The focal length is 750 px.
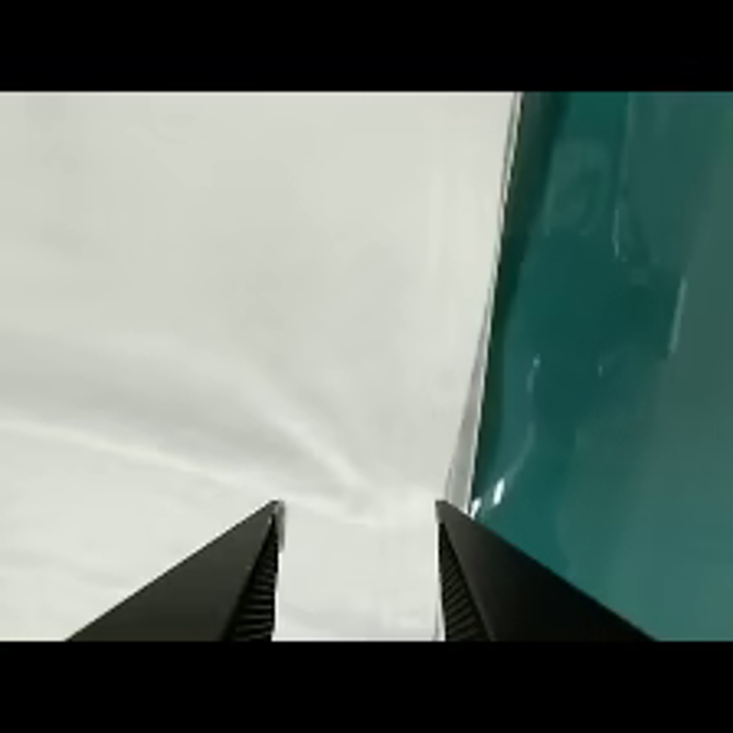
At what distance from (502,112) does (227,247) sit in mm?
106

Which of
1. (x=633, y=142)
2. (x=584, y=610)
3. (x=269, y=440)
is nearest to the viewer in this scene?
(x=584, y=610)

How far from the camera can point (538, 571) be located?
0.13 m

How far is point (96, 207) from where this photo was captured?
0.28 metres

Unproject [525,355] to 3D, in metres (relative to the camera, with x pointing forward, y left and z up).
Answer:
(0.252, -0.070, 0.018)

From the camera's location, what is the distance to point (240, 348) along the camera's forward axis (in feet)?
0.94

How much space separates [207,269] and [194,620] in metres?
0.19

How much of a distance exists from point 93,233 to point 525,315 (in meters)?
0.16

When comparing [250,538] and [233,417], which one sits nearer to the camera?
[250,538]

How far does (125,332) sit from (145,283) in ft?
0.07

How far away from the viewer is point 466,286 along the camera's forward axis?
24.7 centimetres

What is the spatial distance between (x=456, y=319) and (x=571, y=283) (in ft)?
0.13

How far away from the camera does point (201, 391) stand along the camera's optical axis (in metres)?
0.30

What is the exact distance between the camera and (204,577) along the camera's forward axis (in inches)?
4.94

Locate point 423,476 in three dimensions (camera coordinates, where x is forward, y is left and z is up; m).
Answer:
(0.282, -0.040, -0.026)

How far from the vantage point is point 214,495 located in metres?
0.32

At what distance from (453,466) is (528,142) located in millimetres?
115

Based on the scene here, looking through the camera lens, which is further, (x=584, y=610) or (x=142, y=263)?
(x=142, y=263)

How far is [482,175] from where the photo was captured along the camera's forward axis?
0.755ft

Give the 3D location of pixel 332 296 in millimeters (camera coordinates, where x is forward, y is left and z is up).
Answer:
(266, -5, 39)

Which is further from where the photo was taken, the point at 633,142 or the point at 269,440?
the point at 269,440

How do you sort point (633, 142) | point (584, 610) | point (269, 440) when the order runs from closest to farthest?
point (584, 610), point (633, 142), point (269, 440)

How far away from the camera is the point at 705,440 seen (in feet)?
0.79
